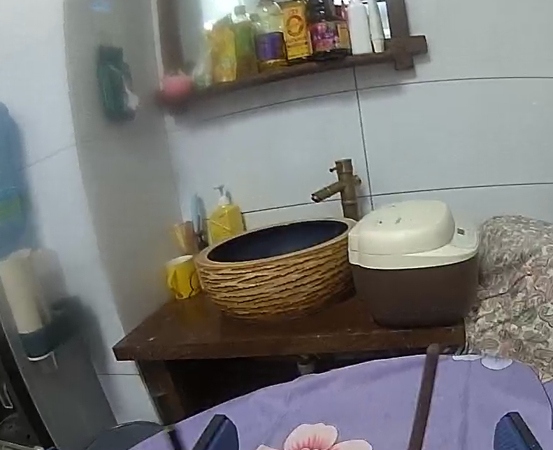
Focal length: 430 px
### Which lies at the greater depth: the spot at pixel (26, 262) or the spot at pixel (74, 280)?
spot at pixel (74, 280)

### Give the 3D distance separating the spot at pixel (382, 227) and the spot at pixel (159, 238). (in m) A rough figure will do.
0.72

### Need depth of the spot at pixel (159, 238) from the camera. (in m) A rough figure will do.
1.21

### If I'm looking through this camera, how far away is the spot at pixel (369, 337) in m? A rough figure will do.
0.74

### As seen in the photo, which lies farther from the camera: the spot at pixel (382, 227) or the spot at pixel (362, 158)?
spot at pixel (362, 158)

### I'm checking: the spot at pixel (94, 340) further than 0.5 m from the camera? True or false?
True.

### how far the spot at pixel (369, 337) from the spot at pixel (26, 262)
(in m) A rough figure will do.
0.73

